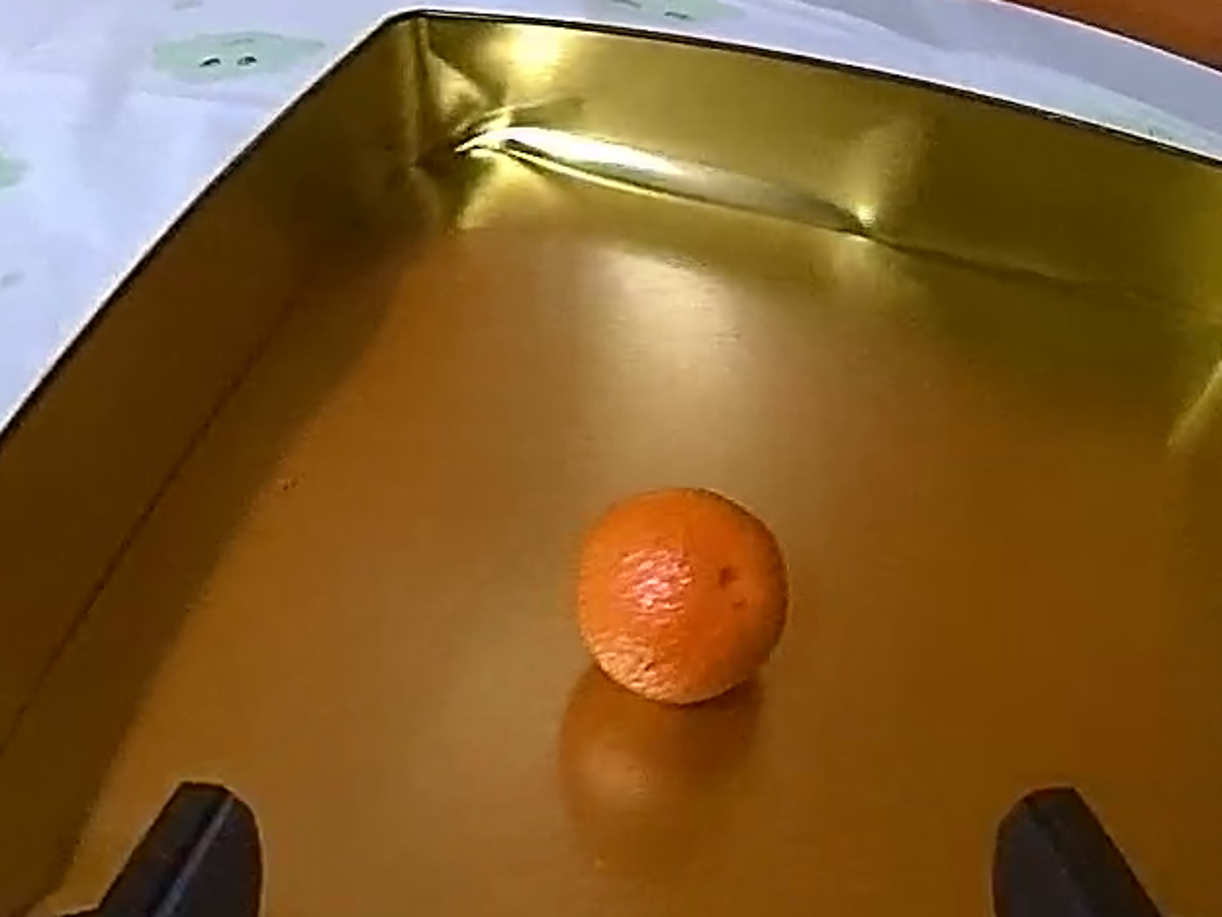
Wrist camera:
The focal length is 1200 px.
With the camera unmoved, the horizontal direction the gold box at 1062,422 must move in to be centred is left.
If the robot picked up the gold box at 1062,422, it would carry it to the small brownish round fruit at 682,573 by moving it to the left in the frame.
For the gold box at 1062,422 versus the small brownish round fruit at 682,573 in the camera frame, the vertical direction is up.
